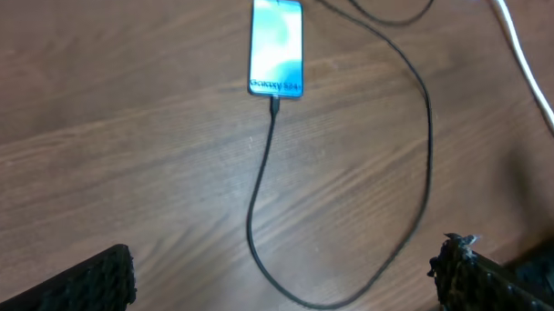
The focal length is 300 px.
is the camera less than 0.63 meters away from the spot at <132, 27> yes
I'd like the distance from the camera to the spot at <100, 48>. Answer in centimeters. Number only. 38.2
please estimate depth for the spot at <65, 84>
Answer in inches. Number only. 14.2
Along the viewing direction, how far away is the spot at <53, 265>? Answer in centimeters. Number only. 31.1
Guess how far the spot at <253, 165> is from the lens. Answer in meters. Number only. 0.379
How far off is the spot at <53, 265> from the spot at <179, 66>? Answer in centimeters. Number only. 27.2
